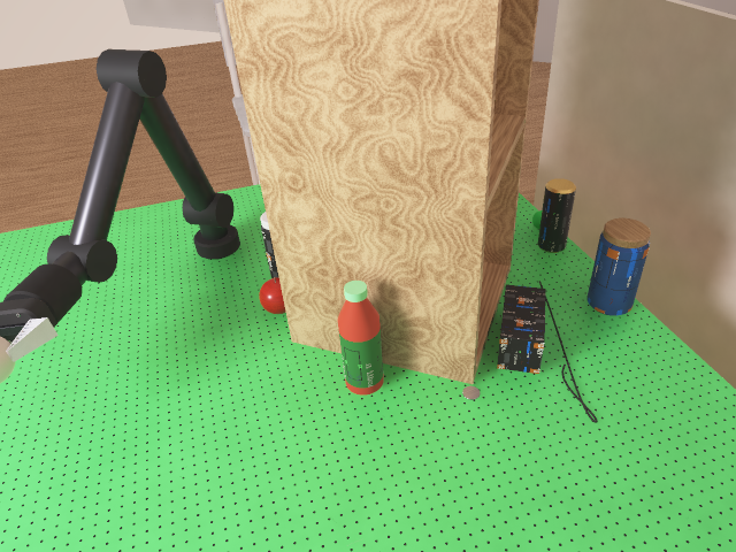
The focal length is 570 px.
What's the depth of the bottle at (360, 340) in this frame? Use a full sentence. From where the picture was taken, the bottle at (360, 340) is about 0.765 meters away.
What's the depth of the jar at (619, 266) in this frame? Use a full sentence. From where the picture was taken, the jar at (619, 266) is about 0.863 meters away.
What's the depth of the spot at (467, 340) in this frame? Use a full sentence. From where the picture was taken, the spot at (467, 340) is about 0.784 meters away.
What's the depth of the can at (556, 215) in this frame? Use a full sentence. From where the picture was taken, the can at (556, 215) is about 1.025 meters away.
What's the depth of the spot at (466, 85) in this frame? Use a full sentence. From where the picture was taken, the spot at (466, 85) is about 0.578 meters away.
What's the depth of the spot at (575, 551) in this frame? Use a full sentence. From where the picture was taken, the spot at (575, 551) is about 0.627 meters away.
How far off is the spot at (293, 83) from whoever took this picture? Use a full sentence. From the viewpoint of this photo, the spot at (293, 83) is 0.651 meters away.
